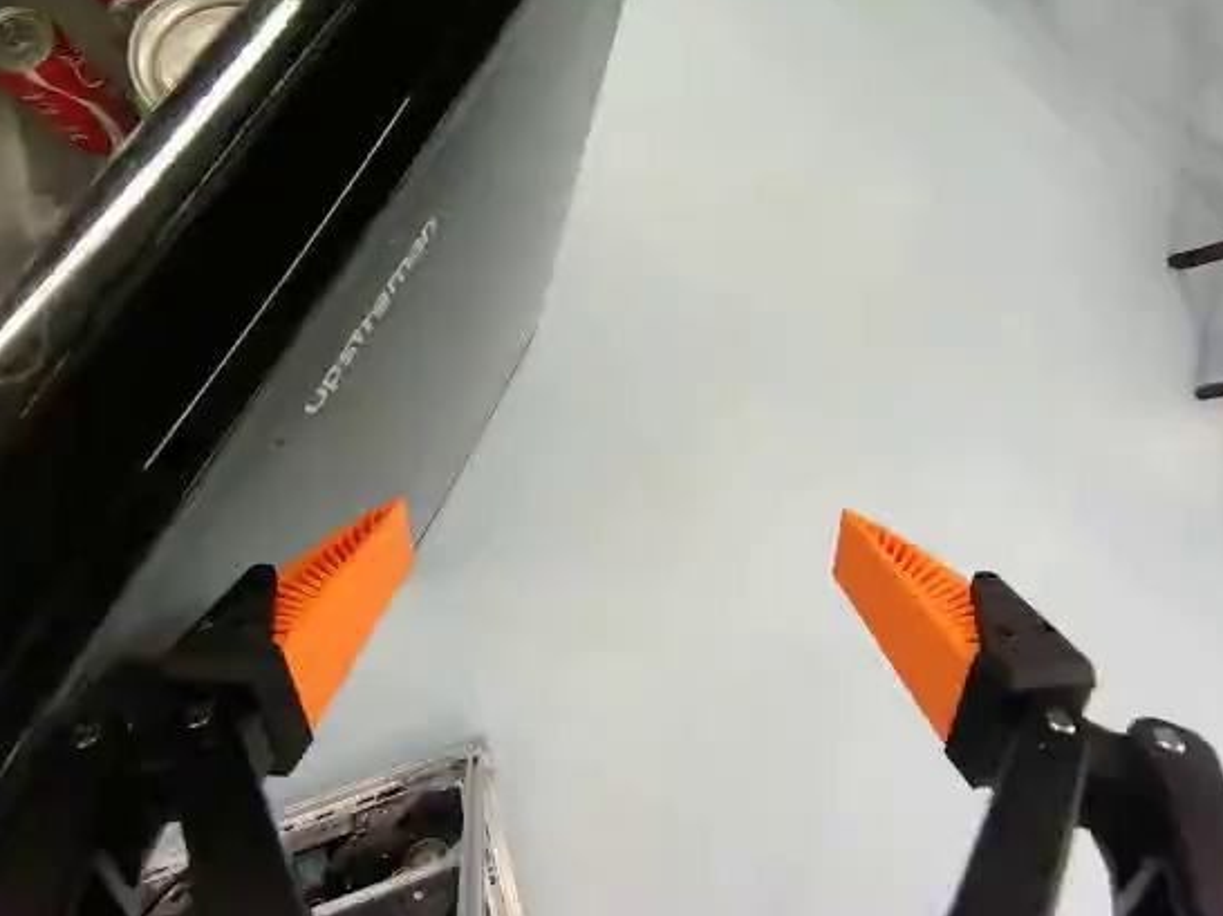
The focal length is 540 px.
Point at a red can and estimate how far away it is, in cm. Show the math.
Pixel: (61, 81)
Edge pixels: (26, 104), (82, 53)
Apparent size = √((82 - 26)² + (104 - 53)²) = 76 px
True size ≈ 5.5 cm
Distance = focal length · true size / apparent size = 540 · 5.5 / 76 = 39.1 cm
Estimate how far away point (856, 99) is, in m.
1.18
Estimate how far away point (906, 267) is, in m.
1.15
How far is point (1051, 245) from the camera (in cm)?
126.1
